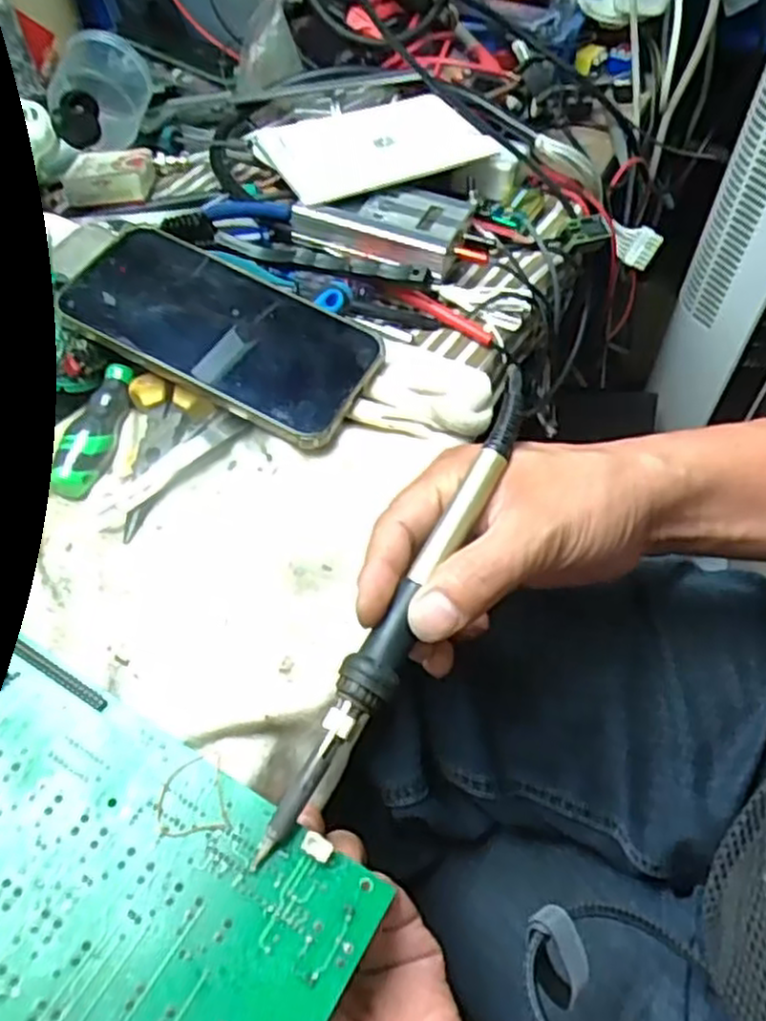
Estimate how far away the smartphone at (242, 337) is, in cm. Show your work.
Edges: (87, 264), (356, 403)
Physical span across the view ≈ 15.7 cm
Span in the image = √((356 - 87)² + (403 - 264)²) = 303 px
Focal length ≈ 750 px
Depth = focal length · physical span / span in the image = 750 · 15.7 / 303 = 38.9 cm
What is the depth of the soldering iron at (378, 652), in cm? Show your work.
Edges: (515, 364), (265, 859)
Physical span across the view ≈ 22.1 cm
Span in the image = √((515 - 265)² + (859 - 364)²) = 555 px
Depth = focal length · physical span / span in the image = 750 · 22.1 / 555 = 29.9 cm
